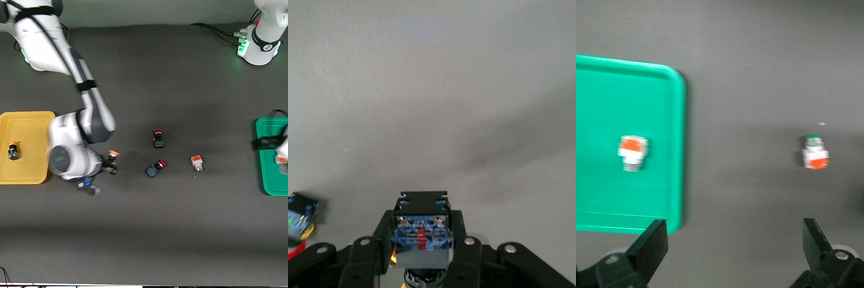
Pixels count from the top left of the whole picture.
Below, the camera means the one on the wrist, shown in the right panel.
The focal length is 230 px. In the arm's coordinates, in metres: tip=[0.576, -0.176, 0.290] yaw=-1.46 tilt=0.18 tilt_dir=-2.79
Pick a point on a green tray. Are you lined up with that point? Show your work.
Green tray: at (673, 150)
Going straight down, the gripper lands at: (738, 139)
Error right in the image ≈ -0.117 m
Error up in the image ≈ -0.009 m
Image right, in the arm's axes = (cos(yaw), sin(yaw)) = (cos(-1.46), sin(-1.46)) = (0.111, -0.994)
Image up, in the arm's axes = (-sin(yaw), cos(yaw)) = (0.994, 0.111)
Move = error right * image right + error up * image up = -0.117 * (0.111, -0.994) + (-0.009) * (0.994, 0.111) = (-0.022, 0.115) m
New position = tip + move = (0.576, -0.176) + (-0.022, 0.115) = (0.554, -0.061) m
Length of the move = sqrt((-0.022)^2 + 0.115^2) = 0.117 m
Lined up (within 0.02 m)? 0.117 >= 0.02, so no
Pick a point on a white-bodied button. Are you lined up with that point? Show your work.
White-bodied button: at (632, 152)
Going straight down, the gripper lands at: (738, 139)
Error right in the image ≈ -0.190 m
Error up in the image ≈ -0.010 m
Image right, in the arm's axes = (cos(yaw), sin(yaw)) = (cos(-1.46), sin(-1.46)) = (0.111, -0.994)
Image up, in the arm's axes = (-sin(yaw), cos(yaw)) = (0.994, 0.111)
Move = error right * image right + error up * image up = -0.190 * (0.111, -0.994) + (-0.010) * (0.994, 0.111) = (-0.031, 0.188) m
New position = tip + move = (0.576, -0.176) + (-0.031, 0.188) = (0.545, 0.012) m
Length of the move = sqrt((-0.031)^2 + 0.188^2) = 0.191 m
Lined up (within 0.02 m)? 0.191 >= 0.02, so no
